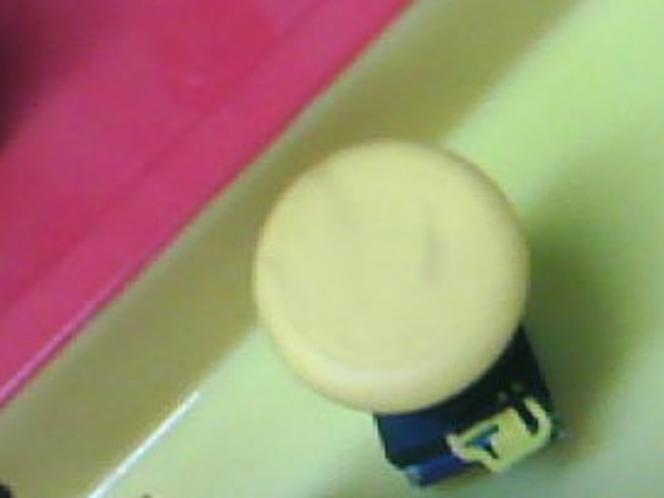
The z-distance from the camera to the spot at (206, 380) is 24.9 centimeters.
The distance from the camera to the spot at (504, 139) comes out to 25.0 centimeters.
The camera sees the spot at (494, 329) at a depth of 16.3 centimeters.
